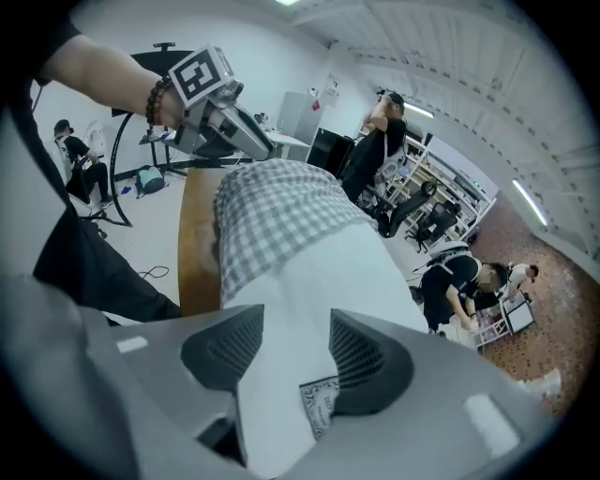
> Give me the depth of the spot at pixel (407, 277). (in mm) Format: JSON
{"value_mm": 1631}
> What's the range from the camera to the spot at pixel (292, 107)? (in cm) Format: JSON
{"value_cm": 172.6}
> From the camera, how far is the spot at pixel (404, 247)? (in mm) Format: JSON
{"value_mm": 2157}
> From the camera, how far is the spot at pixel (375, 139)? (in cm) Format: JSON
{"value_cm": 101.0}
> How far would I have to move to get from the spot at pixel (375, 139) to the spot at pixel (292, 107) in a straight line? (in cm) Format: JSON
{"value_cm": 151.1}
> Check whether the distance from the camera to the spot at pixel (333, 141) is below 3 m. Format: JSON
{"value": true}
